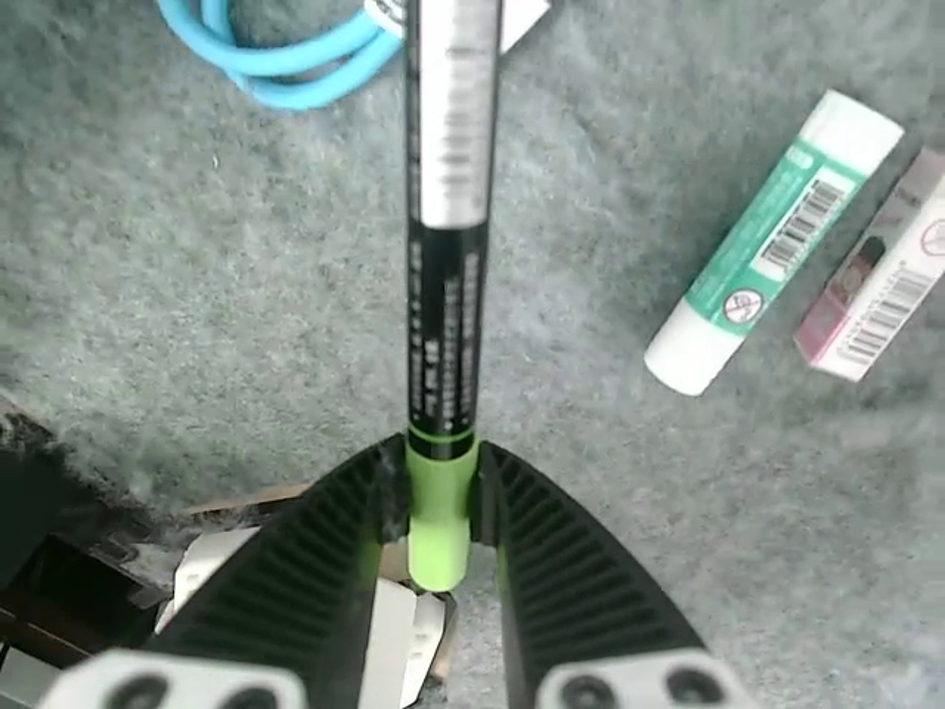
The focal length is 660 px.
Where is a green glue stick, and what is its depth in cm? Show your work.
Pixel: (768, 237)
Opposite edges: (738, 220), (798, 267)
Span in the image = √((798 - 738)² + (267 - 220)²) = 76 px
Physical span ≈ 1.9 cm
Depth = focal length × physical span / span in the image = 660 × 1.9 / 76 = 16.5 cm
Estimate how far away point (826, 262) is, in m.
0.18
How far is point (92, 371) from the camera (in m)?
0.21
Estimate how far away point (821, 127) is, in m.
0.15
